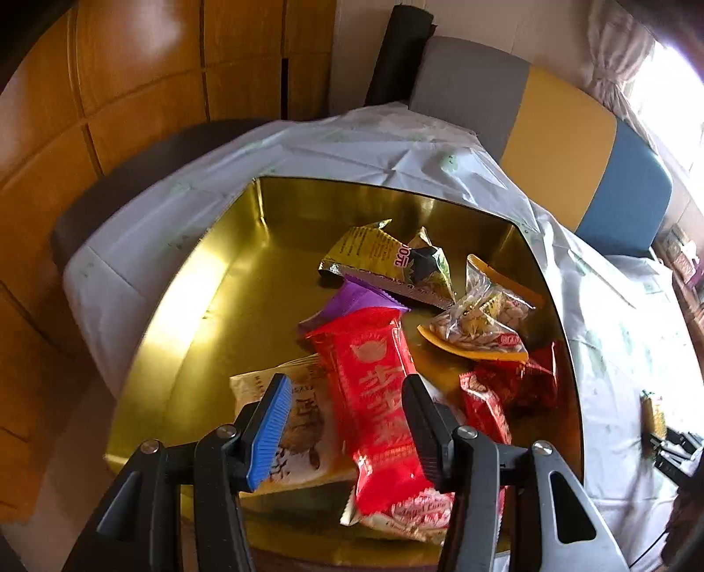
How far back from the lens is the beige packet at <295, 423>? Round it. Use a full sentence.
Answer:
Seen from the camera, the beige packet at <295, 423> lies at a depth of 14 centimetres.
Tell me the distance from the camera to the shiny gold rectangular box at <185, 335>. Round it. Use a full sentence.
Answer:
The distance between the camera and the shiny gold rectangular box at <185, 335> comes out to 18 centimetres.
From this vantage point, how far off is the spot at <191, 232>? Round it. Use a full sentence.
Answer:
Seen from the camera, the spot at <191, 232> lies at a depth of 26 centimetres.
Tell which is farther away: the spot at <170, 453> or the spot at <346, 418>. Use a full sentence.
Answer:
Comparing the spot at <170, 453> with the spot at <346, 418>, the object at greater depth is the spot at <346, 418>.
